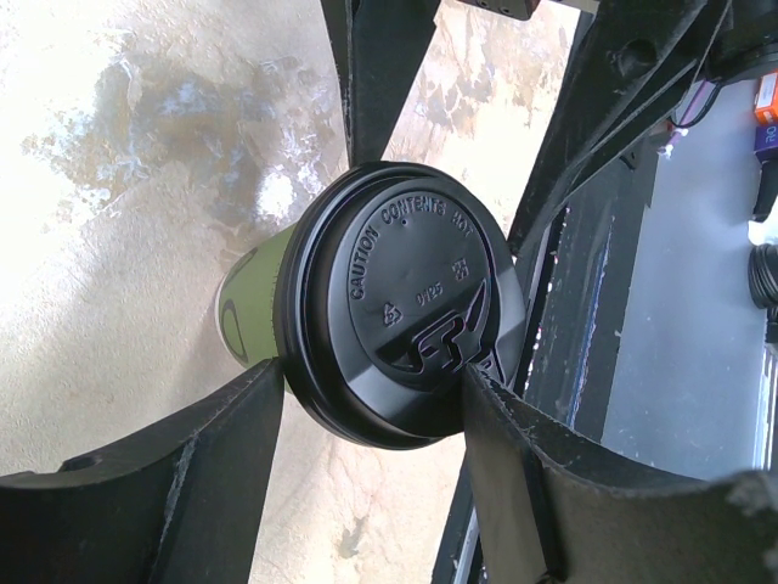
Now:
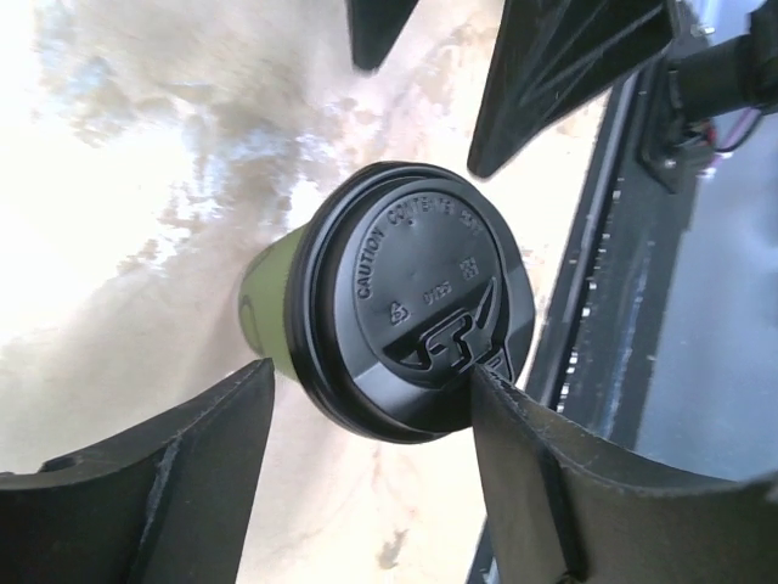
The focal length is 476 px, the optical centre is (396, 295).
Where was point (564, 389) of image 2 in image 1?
[530, 367]
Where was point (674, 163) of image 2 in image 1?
[637, 140]
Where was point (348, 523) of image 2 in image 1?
[302, 510]
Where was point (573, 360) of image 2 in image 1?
[538, 336]
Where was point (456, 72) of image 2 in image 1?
hidden
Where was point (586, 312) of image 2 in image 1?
[550, 286]
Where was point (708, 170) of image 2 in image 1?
[667, 147]
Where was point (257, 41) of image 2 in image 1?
out of view
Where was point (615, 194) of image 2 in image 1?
hidden
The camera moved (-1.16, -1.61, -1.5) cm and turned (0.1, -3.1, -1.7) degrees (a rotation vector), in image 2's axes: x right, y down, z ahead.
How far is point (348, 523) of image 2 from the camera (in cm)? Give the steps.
Match in image 1: (302, 510)
Lens distortion: small
Corrected for the turn = (302, 510) rotated by (-0.1, 3.1, 1.7) degrees = (322, 506)
Parallax in x = 322 − 348 = -26 px
Pixels from centre = 322 − 396 = -74 px
Depth = (focal length × move right − pixels from centre × move ahead) / parallax = (476 × (-1.16) − (-74) × (-1.5)) / (-26) = (-552.16 − 111) / (-26) = -663.16 / (-26) = 25.5 cm
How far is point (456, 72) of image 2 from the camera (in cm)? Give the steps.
Match in image 1: hidden, so can't triangulate
Depth ≈ 31.4 cm
